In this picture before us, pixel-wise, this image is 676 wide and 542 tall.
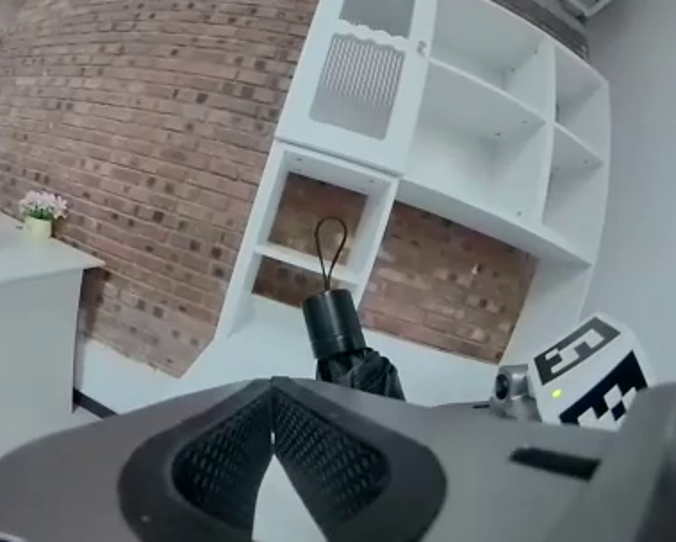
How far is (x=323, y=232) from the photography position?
896mm

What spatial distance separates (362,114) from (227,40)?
0.693 m

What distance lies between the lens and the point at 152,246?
2.683 feet

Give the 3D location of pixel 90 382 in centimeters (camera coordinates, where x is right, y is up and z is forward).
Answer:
(-105.6, -54.7, 84.7)

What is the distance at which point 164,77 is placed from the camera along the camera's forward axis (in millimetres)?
715

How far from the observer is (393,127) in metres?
0.566

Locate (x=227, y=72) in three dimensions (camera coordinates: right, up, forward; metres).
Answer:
(-0.361, 0.715, 0.753)

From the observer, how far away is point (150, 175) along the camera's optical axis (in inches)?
30.47

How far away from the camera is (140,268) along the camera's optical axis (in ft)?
2.697

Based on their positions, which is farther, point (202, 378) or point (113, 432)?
point (202, 378)

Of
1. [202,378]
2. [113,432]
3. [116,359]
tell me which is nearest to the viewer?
[113,432]

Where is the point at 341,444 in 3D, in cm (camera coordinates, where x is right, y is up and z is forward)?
(0.3, -5.0, 7.4)

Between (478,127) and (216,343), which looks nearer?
(216,343)

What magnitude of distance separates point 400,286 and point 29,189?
5.424 ft

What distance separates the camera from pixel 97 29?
60.1 cm

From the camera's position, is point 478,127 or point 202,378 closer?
point 202,378

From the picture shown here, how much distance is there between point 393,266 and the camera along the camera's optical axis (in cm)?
95.4

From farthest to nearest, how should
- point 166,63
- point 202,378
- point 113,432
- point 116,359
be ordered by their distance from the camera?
point 116,359 → point 166,63 → point 202,378 → point 113,432

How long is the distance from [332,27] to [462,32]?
521 mm

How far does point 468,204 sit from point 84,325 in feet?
4.679

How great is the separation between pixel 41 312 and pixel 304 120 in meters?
0.966

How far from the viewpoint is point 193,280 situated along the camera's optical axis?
862 millimetres

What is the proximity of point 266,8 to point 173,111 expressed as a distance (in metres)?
0.551
